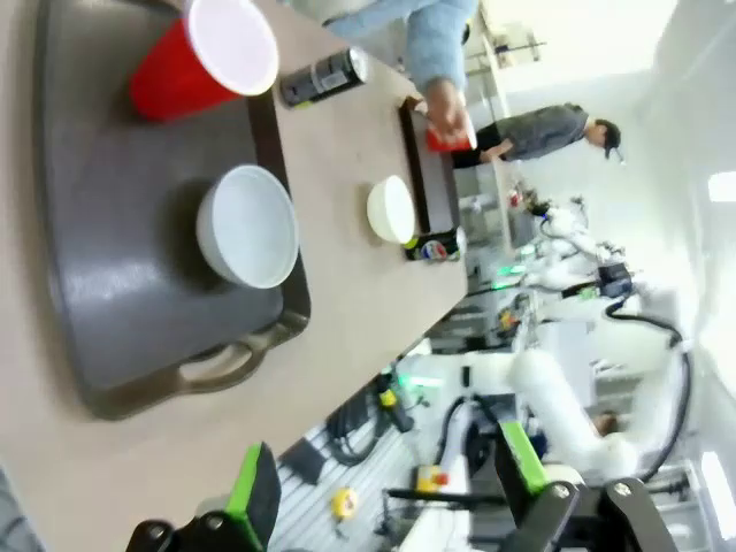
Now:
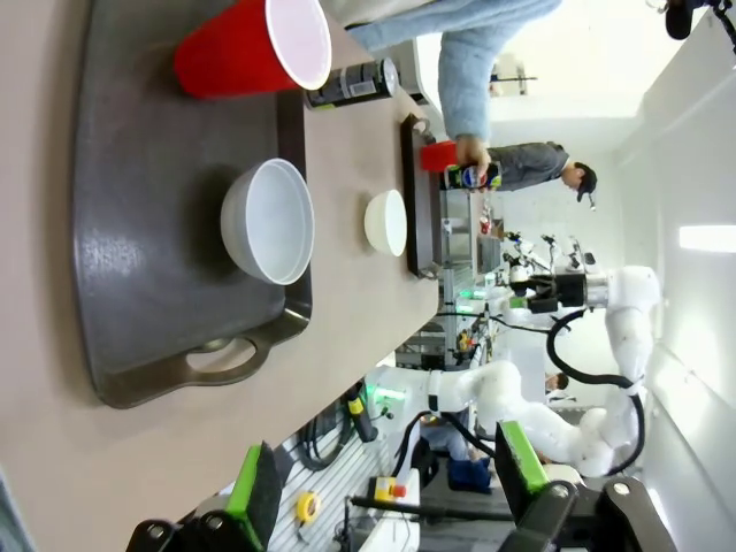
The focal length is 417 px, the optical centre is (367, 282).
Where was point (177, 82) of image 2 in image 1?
[137, 110]
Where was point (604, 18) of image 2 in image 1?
out of view
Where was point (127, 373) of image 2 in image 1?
[119, 389]
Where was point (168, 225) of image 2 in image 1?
[145, 247]
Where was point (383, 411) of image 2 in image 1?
[418, 400]
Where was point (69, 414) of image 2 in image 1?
[67, 431]
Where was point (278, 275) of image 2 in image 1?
[261, 279]
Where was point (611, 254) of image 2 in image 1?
[646, 210]
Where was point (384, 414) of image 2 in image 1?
[420, 403]
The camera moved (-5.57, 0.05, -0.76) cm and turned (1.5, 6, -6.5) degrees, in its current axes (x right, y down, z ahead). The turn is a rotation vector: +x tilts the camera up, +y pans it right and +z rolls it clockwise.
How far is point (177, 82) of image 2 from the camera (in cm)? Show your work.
Match in image 1: (137, 110)
Lens distortion: too large to triangulate
Depth ≈ 29.3 cm
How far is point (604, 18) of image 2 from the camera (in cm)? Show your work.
Match in image 1: out of view, so can't triangulate
Depth ≈ 307.7 cm
